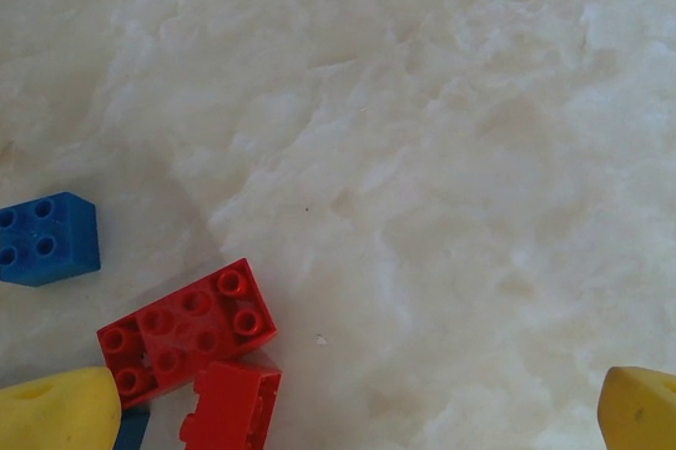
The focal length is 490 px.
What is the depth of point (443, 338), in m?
0.193
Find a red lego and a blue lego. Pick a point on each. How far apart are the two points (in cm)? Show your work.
Red lego: pixel (225, 433), depth ≈ 15.9 cm
Blue lego: pixel (48, 233), depth ≈ 19.8 cm
Gap in the image plane ≈ 10.4 cm
Depth gap = 19.8 - 15.9 = 3.9 cm
Total distance = √(gap in the image plane² + depth gap²) = √(10.4² + 3.9²) = 11.1 cm
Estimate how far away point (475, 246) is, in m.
0.203
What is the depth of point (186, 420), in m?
0.163
